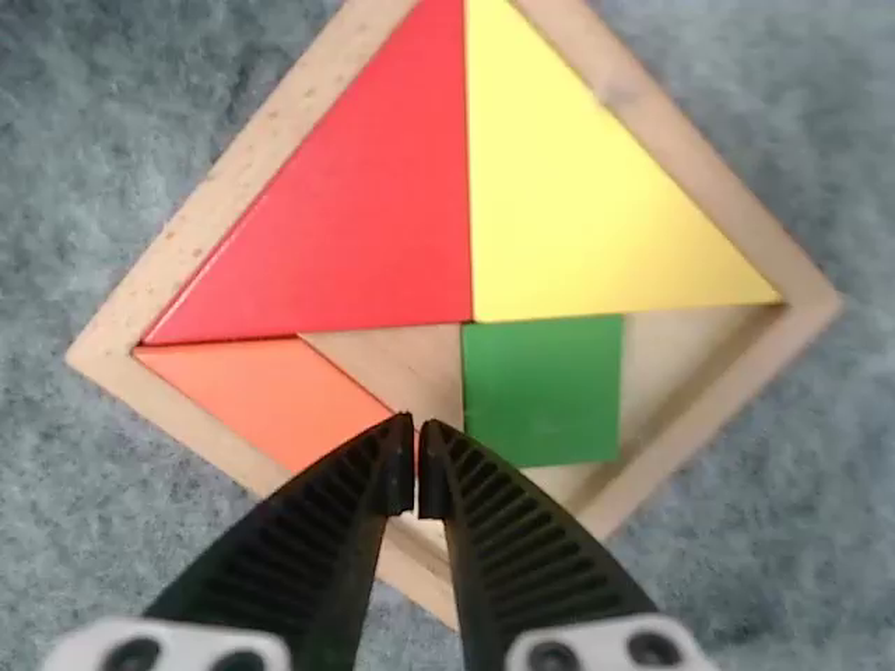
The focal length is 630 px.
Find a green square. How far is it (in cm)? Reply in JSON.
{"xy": [541, 380], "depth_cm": 14.3}
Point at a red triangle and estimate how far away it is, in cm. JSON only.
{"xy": [353, 241], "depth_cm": 13.2}
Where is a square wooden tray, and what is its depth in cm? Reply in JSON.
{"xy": [694, 362], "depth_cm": 15.4}
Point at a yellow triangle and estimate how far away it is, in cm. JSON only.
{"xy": [585, 229], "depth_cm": 13.5}
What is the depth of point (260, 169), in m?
0.128
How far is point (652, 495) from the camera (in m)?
0.167
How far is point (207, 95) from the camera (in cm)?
13.1
